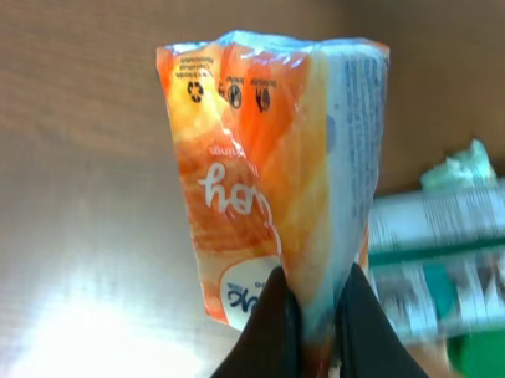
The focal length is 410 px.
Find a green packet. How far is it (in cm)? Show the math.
Location: (483, 259)
Endpoints: (477, 185), (498, 327)
Size in the image = sqrt((498 - 477)^2 + (327 - 185)^2) = 144 px
True size: about 13.7 cm
Distance from the camera = focal length * true size / size in the image = 410 * 13.7 / 144 = 39.0 cm
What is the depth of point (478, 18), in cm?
46.6
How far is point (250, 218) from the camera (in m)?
0.099
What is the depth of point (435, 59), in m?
0.452
